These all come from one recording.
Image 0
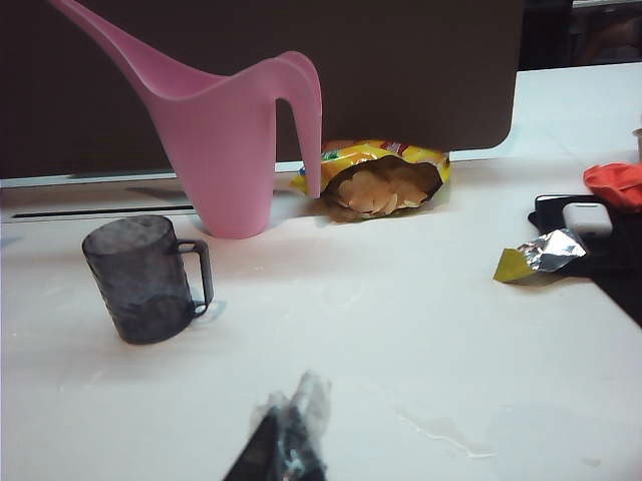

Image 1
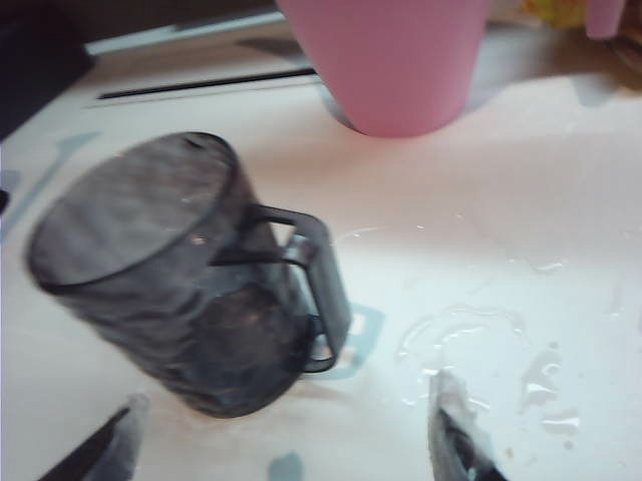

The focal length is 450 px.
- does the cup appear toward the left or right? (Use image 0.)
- left
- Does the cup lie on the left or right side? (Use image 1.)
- left
